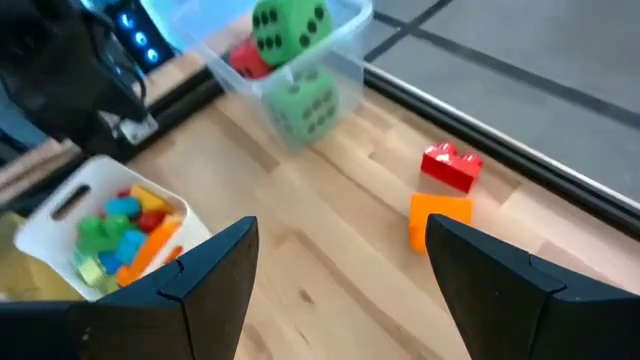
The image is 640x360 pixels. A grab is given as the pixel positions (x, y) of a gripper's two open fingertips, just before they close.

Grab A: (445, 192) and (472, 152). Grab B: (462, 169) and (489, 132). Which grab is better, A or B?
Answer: A

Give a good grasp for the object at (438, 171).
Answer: [[439, 185], [463, 151]]

